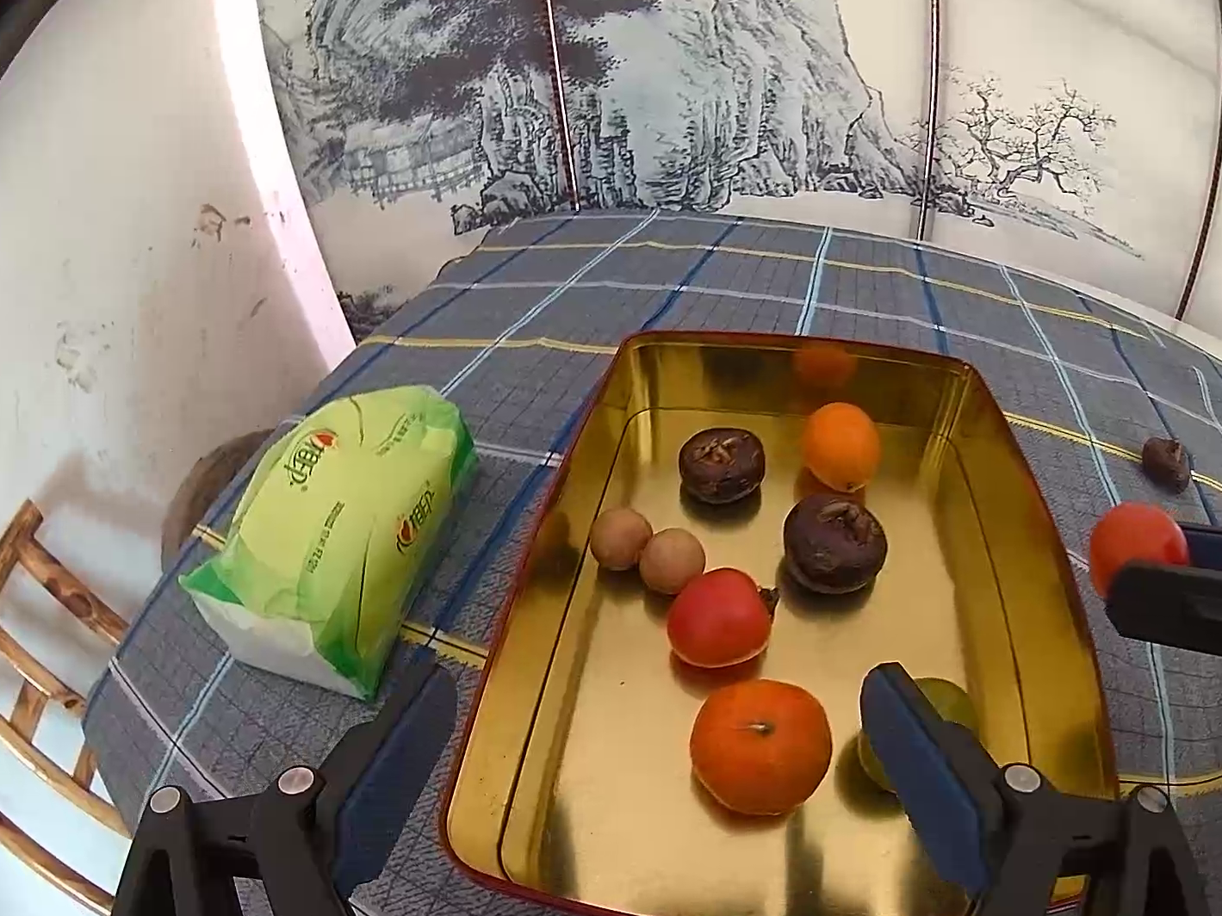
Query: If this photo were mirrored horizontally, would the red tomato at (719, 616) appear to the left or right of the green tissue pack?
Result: Left
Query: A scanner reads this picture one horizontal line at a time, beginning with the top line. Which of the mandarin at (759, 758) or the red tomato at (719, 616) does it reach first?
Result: The red tomato
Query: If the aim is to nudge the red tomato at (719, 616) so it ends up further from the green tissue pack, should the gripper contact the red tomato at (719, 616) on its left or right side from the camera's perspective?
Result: Left
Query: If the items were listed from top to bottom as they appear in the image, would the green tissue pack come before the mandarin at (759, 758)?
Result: Yes
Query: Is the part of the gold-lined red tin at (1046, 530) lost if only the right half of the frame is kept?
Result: No
